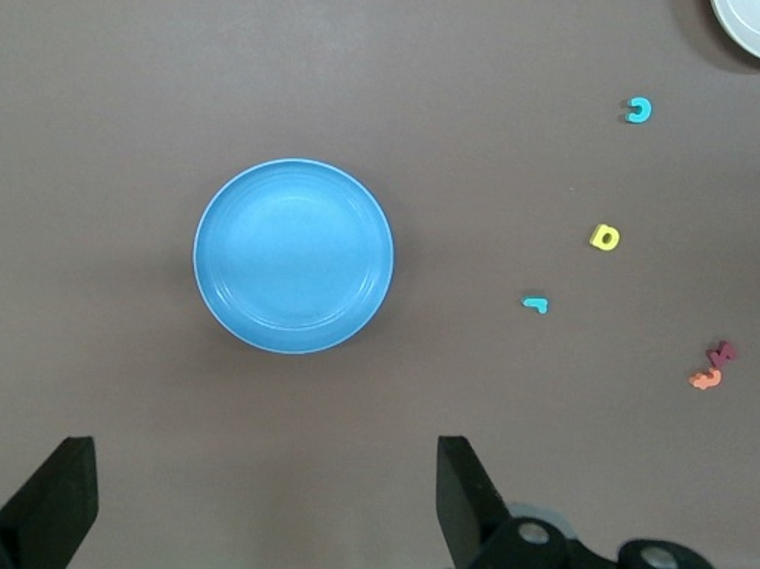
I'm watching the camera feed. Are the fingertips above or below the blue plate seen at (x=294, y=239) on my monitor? below
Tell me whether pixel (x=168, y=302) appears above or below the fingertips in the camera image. above
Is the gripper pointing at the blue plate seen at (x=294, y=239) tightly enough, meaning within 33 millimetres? yes
